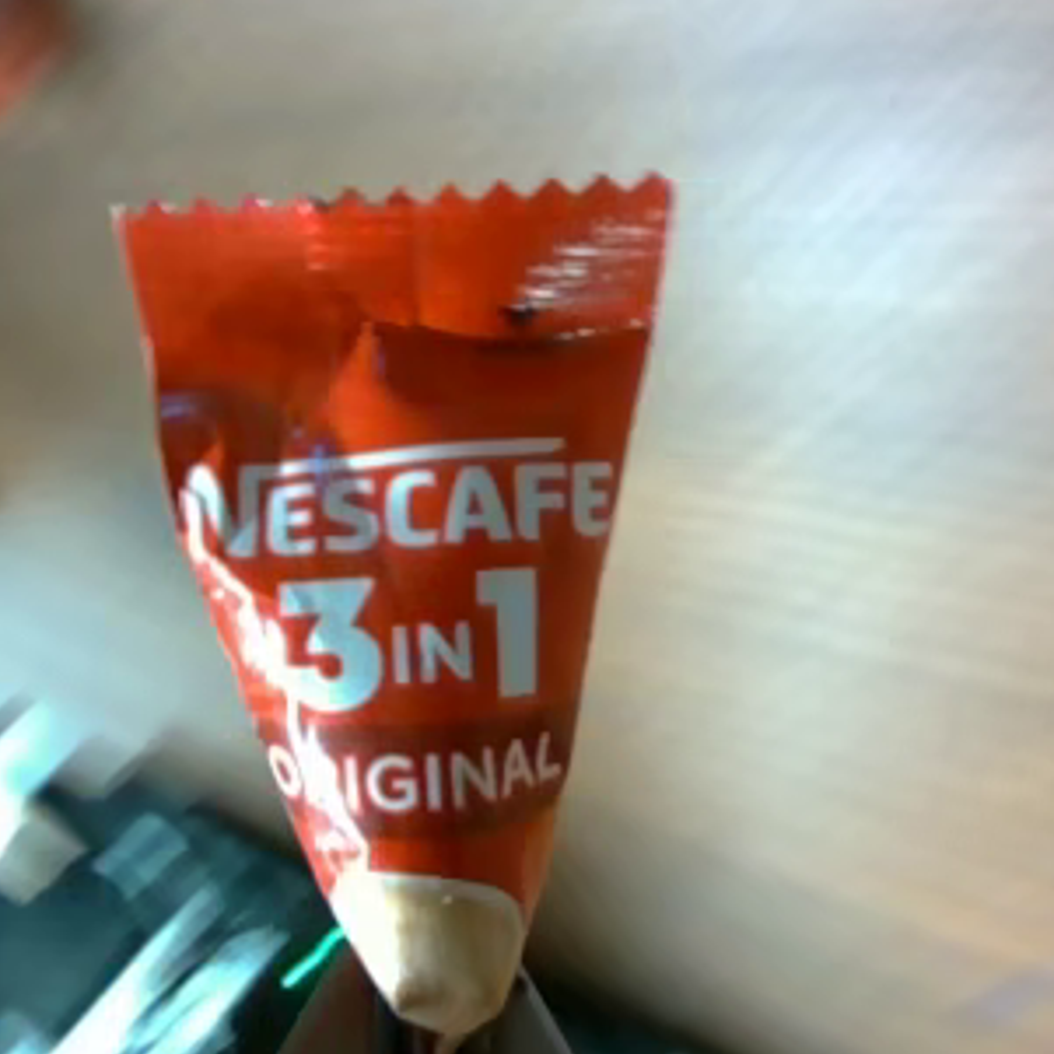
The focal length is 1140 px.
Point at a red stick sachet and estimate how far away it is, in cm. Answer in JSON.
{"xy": [397, 341], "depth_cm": 6.9}
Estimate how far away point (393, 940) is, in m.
0.07
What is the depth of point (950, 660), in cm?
17.0
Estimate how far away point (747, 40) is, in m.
0.12
